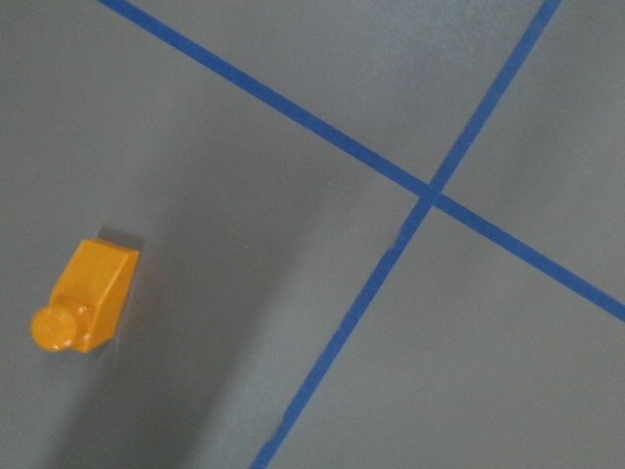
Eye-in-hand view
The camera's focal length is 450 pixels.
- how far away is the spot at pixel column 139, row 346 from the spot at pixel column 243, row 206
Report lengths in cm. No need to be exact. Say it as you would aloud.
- twelve centimetres
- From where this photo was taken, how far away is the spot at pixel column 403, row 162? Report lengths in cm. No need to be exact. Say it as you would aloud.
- thirty-one centimetres
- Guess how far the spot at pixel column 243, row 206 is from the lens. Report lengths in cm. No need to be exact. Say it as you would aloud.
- thirty-one centimetres
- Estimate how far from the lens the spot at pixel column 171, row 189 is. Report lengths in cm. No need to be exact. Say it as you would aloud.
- thirty-one centimetres
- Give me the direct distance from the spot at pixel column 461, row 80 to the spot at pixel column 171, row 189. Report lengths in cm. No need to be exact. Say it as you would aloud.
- twenty-one centimetres
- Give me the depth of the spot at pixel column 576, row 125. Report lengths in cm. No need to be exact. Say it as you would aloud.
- thirty-one centimetres
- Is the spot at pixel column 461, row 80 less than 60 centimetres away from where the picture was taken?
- yes
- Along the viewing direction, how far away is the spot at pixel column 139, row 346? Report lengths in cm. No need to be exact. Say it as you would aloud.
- thirty-two centimetres
